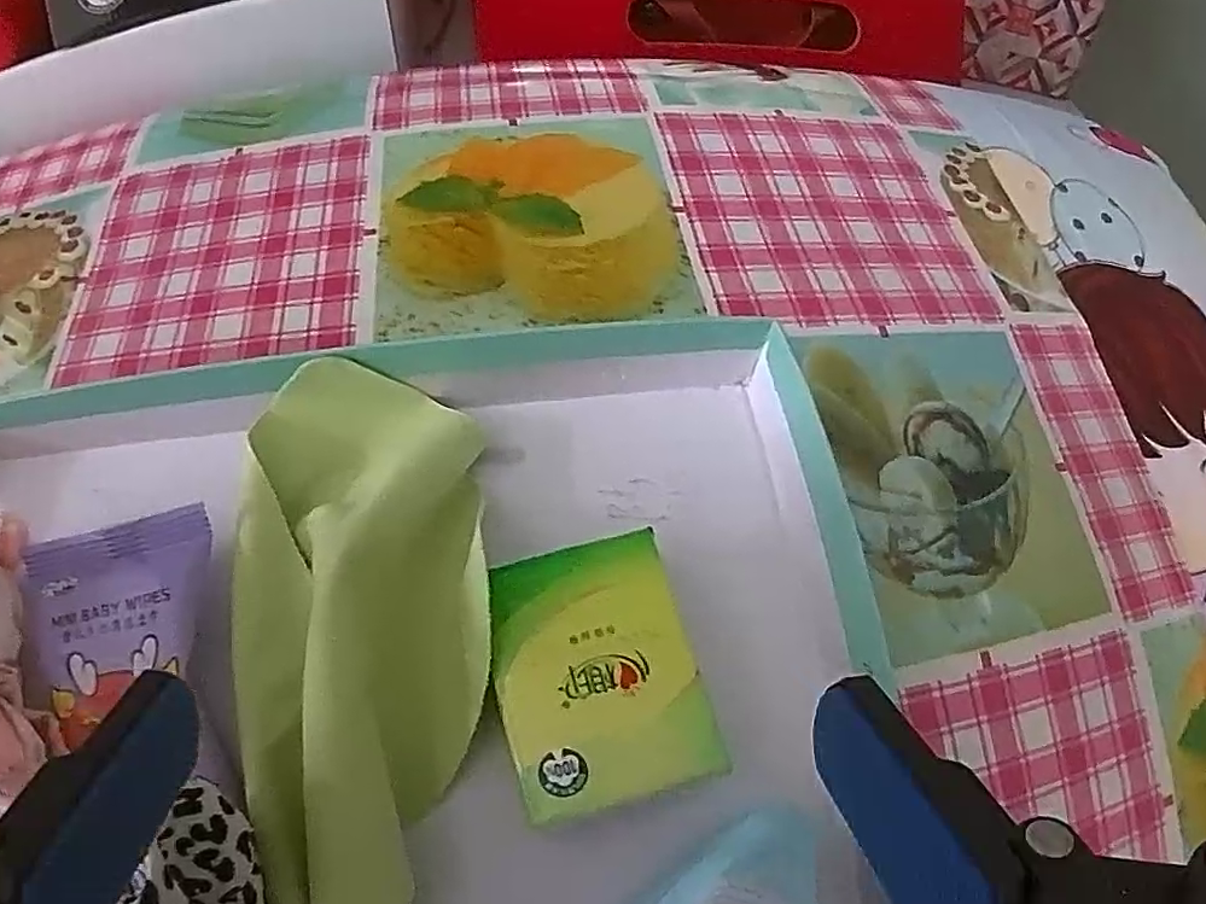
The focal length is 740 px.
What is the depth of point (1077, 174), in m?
0.279
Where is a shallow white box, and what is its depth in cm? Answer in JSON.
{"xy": [728, 380], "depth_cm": 22.3}
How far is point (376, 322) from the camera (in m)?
0.249
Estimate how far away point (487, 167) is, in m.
0.284
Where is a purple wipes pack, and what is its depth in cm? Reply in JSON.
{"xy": [118, 610], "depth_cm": 17.6}
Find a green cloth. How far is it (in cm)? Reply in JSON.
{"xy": [354, 671], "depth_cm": 16.3}
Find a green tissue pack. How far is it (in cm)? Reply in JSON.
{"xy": [603, 683], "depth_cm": 16.0}
